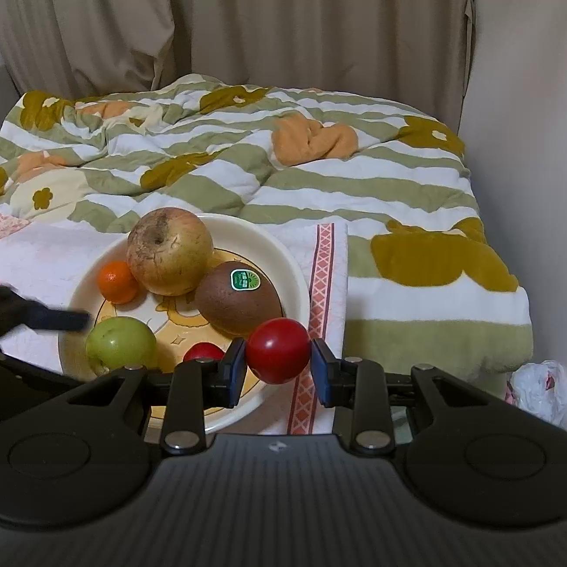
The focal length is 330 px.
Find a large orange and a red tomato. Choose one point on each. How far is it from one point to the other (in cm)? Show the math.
Large orange: at (117, 284), depth ≈ 25.3 cm
Red tomato: at (277, 349), depth ≈ 13.3 cm
Gap across the image ≈ 13.5 cm
Depth gap = 25.3 − 13.3 = 12.0 cm
Distance = √(gap across the image² + depth gap²) = √(13.5² + 12.0²) = 18.1 cm
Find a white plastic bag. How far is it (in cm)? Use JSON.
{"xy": [541, 391], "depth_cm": 42.1}
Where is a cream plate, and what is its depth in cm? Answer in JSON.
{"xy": [175, 322], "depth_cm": 25.8}
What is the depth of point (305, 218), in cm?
61.0
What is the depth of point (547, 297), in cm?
51.5
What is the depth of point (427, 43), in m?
0.93
